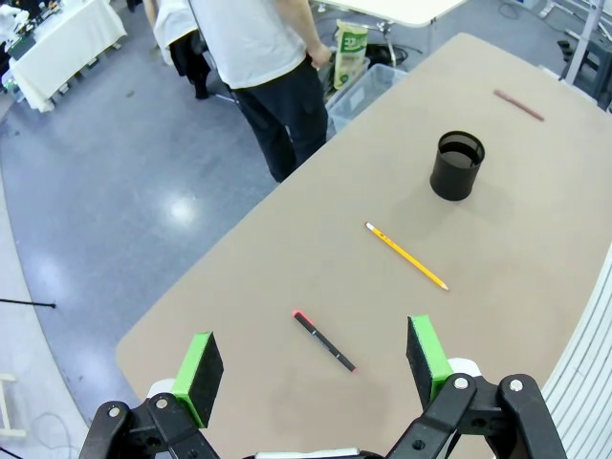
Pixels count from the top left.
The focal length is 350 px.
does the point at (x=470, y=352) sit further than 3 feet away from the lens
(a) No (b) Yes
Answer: a
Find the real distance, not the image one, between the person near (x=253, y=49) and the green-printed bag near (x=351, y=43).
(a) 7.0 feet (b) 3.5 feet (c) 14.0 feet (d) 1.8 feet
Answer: b
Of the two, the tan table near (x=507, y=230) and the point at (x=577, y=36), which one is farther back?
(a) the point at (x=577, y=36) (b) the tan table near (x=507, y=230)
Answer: a
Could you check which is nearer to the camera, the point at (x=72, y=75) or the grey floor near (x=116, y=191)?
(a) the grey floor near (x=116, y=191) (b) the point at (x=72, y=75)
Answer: a
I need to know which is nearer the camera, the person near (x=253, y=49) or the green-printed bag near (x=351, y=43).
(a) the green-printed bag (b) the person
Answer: b
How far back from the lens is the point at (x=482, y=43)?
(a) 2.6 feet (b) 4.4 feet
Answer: a
